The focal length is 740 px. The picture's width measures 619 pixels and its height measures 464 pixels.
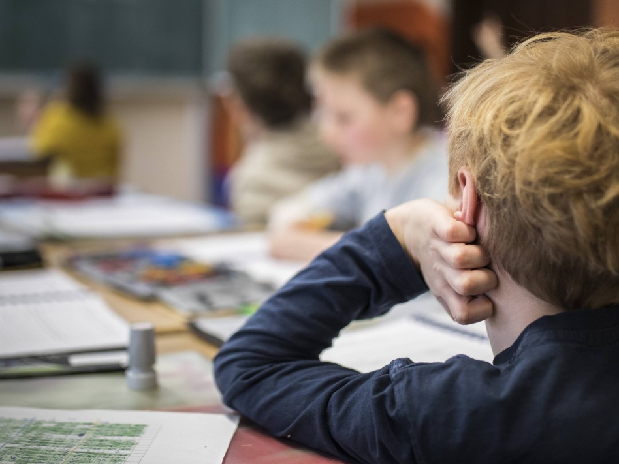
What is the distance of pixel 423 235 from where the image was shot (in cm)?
69

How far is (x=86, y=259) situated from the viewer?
4.97 ft

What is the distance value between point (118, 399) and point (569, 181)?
53 cm

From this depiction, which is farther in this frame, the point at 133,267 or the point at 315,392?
the point at 133,267

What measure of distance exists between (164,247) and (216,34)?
3.68 metres

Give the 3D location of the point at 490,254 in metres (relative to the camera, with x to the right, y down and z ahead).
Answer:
(0.15, 0.02, 0.62)

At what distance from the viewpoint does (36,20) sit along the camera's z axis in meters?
4.62

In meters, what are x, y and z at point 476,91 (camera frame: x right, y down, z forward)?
(0.14, -0.12, 0.62)

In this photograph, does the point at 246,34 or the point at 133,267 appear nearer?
the point at 133,267

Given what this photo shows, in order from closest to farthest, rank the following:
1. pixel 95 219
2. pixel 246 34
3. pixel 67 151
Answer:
pixel 95 219
pixel 67 151
pixel 246 34

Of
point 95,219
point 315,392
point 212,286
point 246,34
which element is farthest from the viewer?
point 246,34

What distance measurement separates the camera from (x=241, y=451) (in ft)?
2.21

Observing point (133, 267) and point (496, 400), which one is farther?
point (133, 267)

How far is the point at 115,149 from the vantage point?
14.6 ft

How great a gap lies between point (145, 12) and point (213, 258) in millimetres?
3766

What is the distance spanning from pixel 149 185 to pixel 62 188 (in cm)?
296

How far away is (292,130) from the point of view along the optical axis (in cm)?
244

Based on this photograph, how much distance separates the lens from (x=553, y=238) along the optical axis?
1.77ft

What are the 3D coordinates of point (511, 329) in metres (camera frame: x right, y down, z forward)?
(0.17, 0.08, 0.62)

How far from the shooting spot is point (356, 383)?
0.65 metres

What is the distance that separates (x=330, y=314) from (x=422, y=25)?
4432 mm

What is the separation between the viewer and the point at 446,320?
1.04m

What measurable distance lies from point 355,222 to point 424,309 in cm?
88
